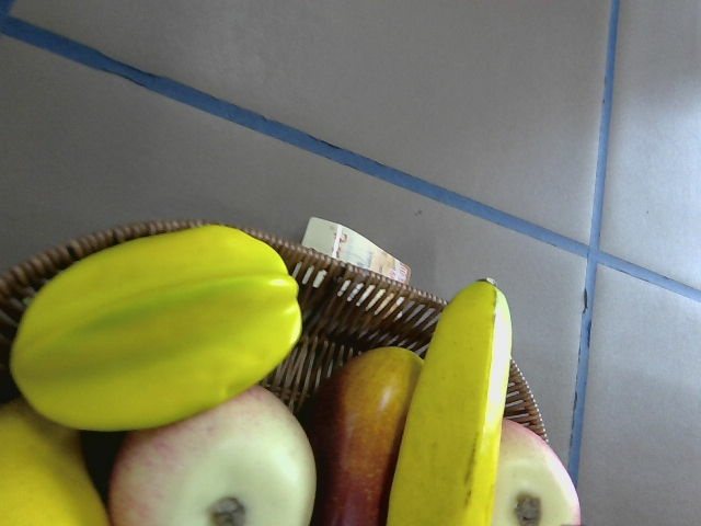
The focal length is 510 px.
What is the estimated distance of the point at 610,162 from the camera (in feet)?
1.333

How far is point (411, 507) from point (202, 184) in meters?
0.182

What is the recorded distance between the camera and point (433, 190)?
1.074 ft

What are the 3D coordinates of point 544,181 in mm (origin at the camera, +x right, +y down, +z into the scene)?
(142, -59, 372)

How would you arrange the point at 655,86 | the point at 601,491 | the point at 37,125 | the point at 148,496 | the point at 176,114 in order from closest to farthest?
the point at 148,496 → the point at 37,125 → the point at 176,114 → the point at 601,491 → the point at 655,86

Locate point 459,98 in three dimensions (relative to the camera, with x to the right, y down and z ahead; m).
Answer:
(0.074, -0.112, 0.347)

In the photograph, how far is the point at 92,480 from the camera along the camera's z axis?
0.180 meters

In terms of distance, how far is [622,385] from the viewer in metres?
0.382

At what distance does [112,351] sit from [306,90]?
19.0 centimetres

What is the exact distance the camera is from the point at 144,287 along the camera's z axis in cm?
17.4

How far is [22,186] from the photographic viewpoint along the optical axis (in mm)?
229

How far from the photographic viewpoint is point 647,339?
15.76 inches

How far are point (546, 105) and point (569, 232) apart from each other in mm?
98

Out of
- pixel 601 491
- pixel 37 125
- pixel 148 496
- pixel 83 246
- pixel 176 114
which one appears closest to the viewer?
pixel 148 496

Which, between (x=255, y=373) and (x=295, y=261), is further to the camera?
(x=295, y=261)

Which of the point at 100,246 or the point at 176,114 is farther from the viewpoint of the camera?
the point at 176,114

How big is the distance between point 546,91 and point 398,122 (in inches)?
5.50

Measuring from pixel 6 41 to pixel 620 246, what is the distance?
41.7 centimetres

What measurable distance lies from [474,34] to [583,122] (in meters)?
0.114

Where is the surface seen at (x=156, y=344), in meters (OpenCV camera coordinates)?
(-0.066, 0.028, 0.171)

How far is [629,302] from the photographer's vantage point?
15.57 inches

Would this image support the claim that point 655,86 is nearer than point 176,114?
No

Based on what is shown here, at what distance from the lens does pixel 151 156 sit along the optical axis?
0.254 m
